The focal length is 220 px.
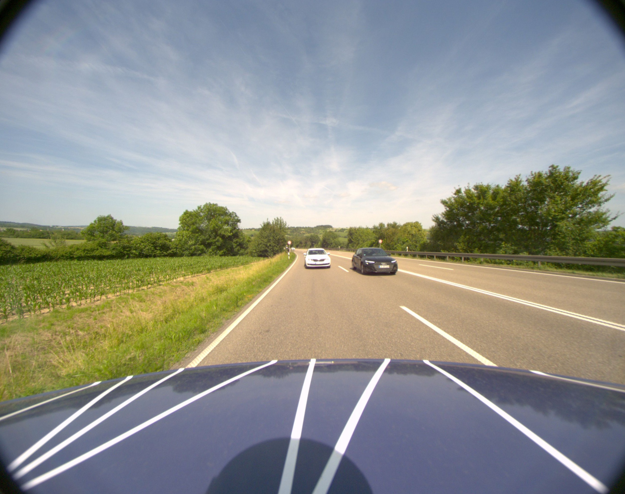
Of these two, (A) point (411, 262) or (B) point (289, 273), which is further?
(A) point (411, 262)

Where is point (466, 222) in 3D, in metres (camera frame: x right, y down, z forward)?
(15.93, -2.75, 22.81)

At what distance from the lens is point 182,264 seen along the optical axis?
2248 centimetres

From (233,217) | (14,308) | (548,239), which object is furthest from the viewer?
(233,217)

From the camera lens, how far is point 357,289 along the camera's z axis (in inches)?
327

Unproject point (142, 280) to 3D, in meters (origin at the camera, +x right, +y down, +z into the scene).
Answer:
(-11.06, 1.98, 14.16)

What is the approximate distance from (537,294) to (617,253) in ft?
31.2

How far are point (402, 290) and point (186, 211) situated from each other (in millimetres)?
47981

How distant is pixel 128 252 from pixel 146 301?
2669 cm

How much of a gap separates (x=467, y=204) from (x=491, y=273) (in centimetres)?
1126

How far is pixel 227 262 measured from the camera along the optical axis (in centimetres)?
2813

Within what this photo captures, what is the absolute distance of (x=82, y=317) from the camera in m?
7.94

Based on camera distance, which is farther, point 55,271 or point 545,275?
point 55,271

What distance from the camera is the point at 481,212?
65.1 ft

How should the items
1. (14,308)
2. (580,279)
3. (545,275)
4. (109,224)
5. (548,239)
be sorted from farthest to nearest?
(109,224)
(548,239)
(545,275)
(580,279)
(14,308)

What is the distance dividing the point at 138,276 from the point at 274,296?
12805 millimetres

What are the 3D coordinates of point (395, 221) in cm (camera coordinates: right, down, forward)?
(1633, -570, 4407)

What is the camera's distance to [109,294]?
411 inches

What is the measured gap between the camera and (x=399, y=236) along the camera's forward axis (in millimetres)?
37230

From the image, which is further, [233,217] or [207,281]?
[233,217]

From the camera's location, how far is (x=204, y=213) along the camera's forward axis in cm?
4595

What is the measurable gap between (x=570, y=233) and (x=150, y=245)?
152ft

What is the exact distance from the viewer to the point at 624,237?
12.1 m
